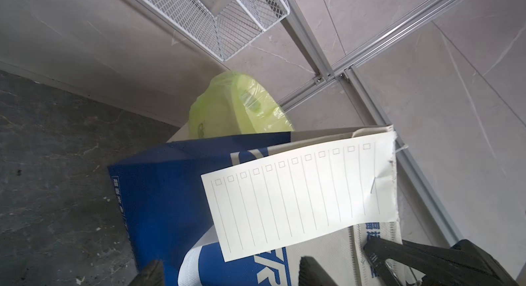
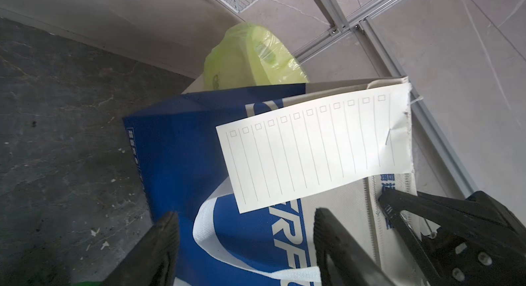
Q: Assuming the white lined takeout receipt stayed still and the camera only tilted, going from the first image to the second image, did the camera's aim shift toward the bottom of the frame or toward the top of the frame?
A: toward the bottom of the frame
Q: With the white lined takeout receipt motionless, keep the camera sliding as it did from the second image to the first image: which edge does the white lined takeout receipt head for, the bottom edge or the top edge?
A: the bottom edge
